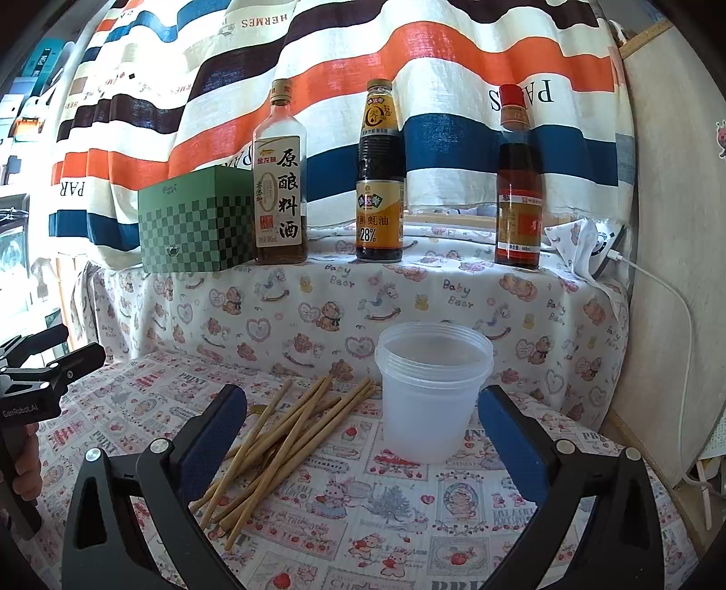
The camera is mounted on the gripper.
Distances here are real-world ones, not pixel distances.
- dist the point at 472,477 to the point at 268,316? Roughly is fine.
- I get 0.29 m.
- What's the z-distance of the point at 289,535 from the camera? Roughly is fine.
- It's 0.14 m away.
- Please report the distance between the lens and the point at 268,316. Roughly is fine.
- Approximately 0.34 m.
- Range to the point at 458,526? Roughly is fine.
- The depth is 0.14 m.
- The point at 382,81: less than 0.2 m from camera? Answer yes or no.
- No
- Tell me if the point at 472,477 is nearer to the camera than 0.4 m. Answer yes or no.
- Yes
- What's the length of the vector from the point at 547,111 to the point at 382,81? Roughly is fine.
- They're about 0.21 m apart.
